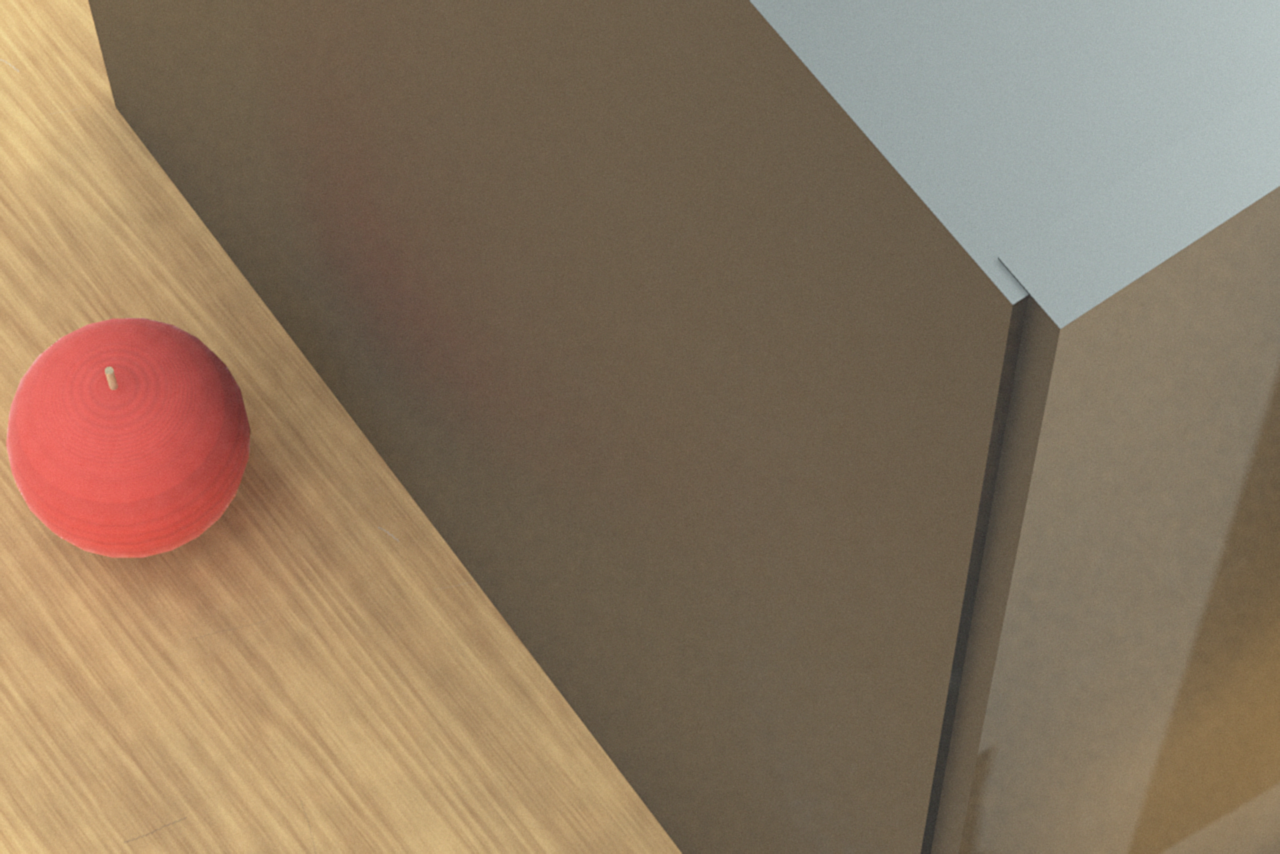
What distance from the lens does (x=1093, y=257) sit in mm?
634

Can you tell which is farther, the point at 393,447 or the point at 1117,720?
the point at 393,447

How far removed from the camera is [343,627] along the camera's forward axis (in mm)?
1132

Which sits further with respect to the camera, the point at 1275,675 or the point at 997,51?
the point at 1275,675

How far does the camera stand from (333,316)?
3.623 ft

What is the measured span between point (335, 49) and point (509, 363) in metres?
0.09

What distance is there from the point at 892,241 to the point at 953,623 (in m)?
0.12

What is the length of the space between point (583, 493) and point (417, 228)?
3.20 inches

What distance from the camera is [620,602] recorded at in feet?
3.25

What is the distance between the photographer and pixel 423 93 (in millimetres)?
881

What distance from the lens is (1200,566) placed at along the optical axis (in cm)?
79.6

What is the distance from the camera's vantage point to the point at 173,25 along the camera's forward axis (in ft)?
3.52

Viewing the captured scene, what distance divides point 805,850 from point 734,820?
0.175ft

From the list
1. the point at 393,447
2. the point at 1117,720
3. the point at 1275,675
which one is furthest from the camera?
the point at 393,447

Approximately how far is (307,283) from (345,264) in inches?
2.37

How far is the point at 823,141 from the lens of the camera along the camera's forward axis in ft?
2.19

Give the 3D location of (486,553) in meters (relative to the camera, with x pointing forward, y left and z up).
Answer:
(1.102, 0.046, -0.038)

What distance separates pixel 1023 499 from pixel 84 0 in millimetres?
624

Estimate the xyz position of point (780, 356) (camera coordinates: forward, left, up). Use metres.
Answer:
(0.756, -0.029, 0.014)

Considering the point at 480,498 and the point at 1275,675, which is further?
the point at 480,498

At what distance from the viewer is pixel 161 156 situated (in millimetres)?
1196

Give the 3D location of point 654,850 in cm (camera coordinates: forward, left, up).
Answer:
(109.8, -0.4, -12.6)

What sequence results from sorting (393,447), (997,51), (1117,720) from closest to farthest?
(997,51), (1117,720), (393,447)
